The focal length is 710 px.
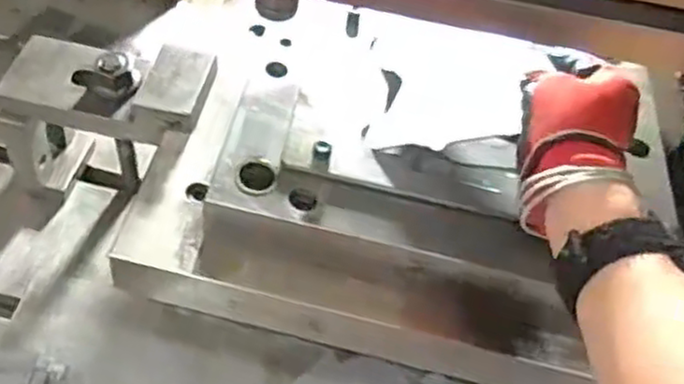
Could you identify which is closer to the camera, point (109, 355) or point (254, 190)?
point (254, 190)

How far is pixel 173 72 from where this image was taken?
562mm

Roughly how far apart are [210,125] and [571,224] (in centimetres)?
30.0

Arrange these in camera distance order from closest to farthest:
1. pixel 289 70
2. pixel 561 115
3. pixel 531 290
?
pixel 561 115 → pixel 531 290 → pixel 289 70

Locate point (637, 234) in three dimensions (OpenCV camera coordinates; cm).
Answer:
(13.9, 1.9, 36.4)

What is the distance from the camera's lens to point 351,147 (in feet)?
1.678

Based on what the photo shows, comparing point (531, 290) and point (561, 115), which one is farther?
point (531, 290)

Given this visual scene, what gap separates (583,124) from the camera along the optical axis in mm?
412

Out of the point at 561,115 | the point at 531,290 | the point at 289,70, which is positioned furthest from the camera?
the point at 289,70

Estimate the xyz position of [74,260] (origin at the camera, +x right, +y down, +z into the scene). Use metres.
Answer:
(-0.253, 0.065, 0.649)

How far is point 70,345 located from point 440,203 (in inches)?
13.15

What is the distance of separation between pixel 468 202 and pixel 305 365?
0.663 feet

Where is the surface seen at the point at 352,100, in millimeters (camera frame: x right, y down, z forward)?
(7, -71, 544)

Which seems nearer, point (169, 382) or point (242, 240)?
point (242, 240)

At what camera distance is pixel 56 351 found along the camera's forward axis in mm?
585

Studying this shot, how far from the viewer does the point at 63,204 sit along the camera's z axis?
2.198ft

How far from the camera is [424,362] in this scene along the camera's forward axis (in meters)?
0.553

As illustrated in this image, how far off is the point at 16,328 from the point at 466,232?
387mm

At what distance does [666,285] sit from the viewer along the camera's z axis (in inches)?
13.86

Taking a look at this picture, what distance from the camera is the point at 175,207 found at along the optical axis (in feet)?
1.702

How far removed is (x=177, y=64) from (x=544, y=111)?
0.970 ft

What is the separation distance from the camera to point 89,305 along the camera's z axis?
1.993 feet

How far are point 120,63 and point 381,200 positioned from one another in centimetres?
24.9
